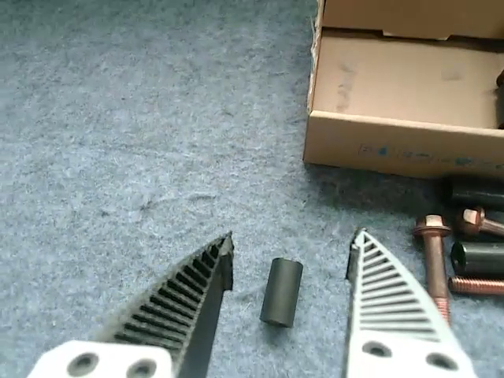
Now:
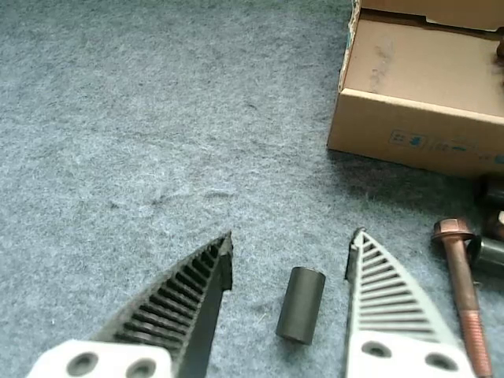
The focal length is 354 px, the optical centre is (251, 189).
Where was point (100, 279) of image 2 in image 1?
[96, 282]
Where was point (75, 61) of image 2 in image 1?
[60, 80]
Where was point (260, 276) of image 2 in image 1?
[244, 269]
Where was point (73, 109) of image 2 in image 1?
[60, 125]
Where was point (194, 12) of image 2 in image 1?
[170, 29]
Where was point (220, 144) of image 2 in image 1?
[201, 151]
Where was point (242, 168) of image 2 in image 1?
[222, 172]
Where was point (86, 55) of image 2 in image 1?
[69, 74]
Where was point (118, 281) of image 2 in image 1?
[113, 282]
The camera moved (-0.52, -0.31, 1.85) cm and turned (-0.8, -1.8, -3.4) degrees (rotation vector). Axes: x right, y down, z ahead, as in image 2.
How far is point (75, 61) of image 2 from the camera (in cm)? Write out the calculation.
In image 1: (60, 80)
Lens distortion: small
Without the rotation = (60, 80) rotated by (0.8, 1.8, 3.4) degrees = (80, 66)
Shift in x = 80 - 75 = 5 px, too small to triangulate
Depth by eye ~ 28.1 cm
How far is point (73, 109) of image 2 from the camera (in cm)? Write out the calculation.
In image 1: (60, 125)
Lens distortion: small
Without the rotation = (60, 125) rotated by (0.8, 1.8, 3.4) degrees = (78, 110)
Shift in x = 78 - 73 = 5 px, too small to triangulate
Depth by eye ~ 25.7 cm
